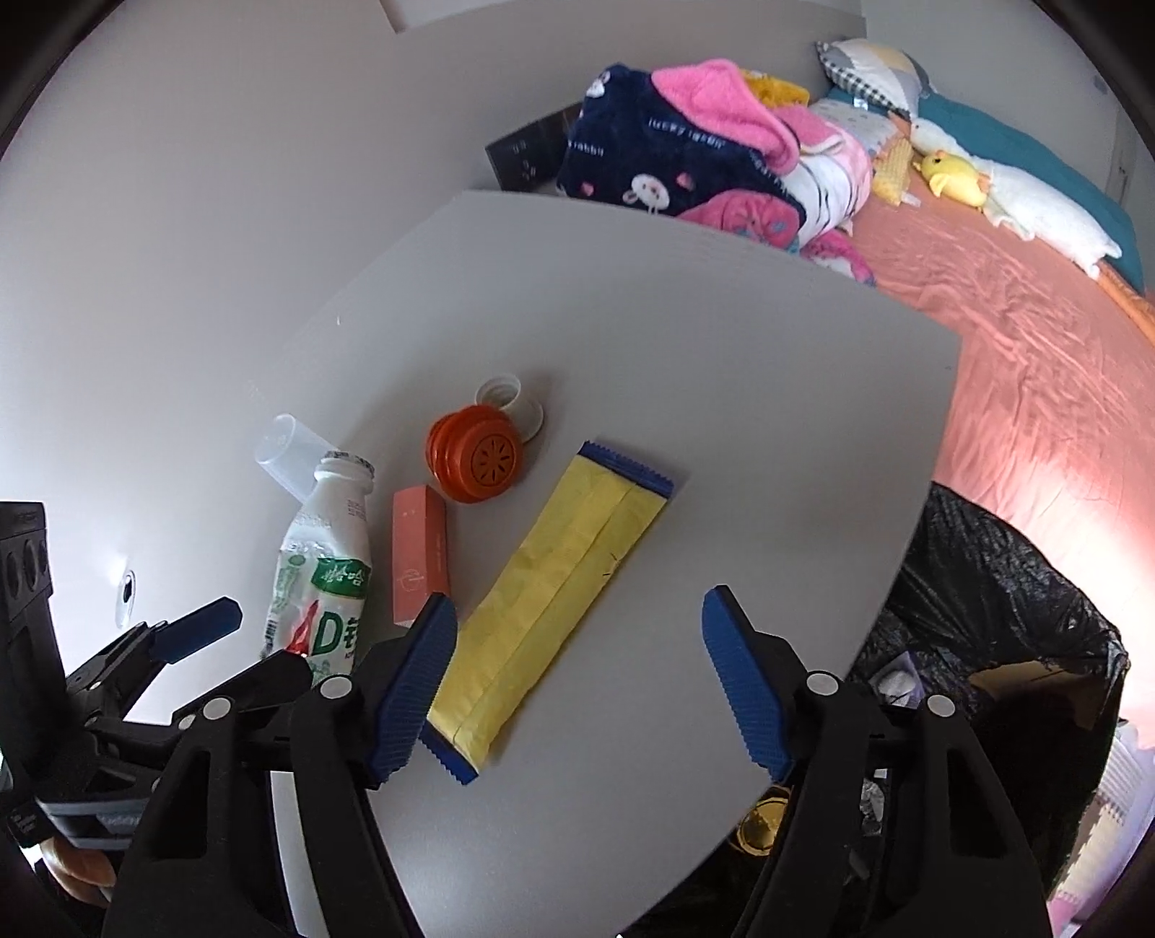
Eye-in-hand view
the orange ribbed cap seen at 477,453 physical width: 4.3 cm
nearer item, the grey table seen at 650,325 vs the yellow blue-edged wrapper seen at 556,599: the yellow blue-edged wrapper
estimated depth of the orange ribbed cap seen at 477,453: 18.3 cm
